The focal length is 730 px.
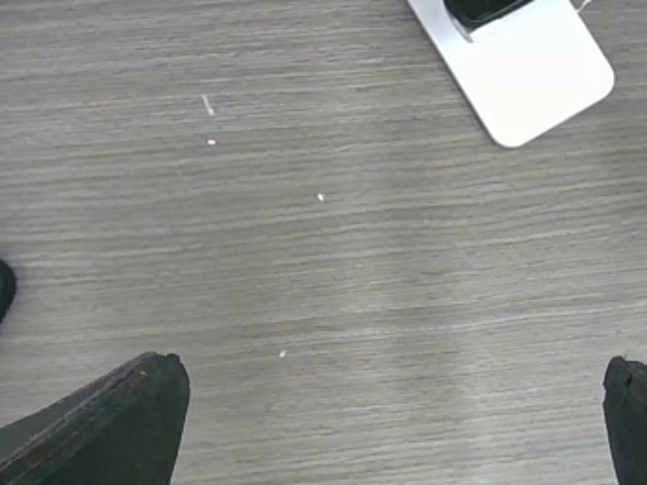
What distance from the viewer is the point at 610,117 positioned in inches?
13.09

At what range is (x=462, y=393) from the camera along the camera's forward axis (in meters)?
0.32

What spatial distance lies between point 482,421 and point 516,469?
0.03 m

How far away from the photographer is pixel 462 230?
1.079 ft

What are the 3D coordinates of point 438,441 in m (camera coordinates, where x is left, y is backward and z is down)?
(-0.051, -0.315, 0.088)

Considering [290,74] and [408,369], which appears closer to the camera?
[408,369]

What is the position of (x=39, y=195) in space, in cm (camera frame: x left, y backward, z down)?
(12.6, -34.3, -2.1)

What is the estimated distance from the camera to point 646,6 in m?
0.34

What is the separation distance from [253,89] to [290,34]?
0.03m

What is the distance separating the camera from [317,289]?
329 millimetres

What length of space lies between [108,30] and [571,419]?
27.6 cm

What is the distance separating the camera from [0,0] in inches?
14.07

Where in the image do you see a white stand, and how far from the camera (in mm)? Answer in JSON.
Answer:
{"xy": [510, 65], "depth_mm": 331}

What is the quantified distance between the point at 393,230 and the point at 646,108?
0.13m

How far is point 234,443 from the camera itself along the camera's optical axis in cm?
32.1

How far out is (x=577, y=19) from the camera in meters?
0.33

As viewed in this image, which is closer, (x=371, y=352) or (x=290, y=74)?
(x=371, y=352)
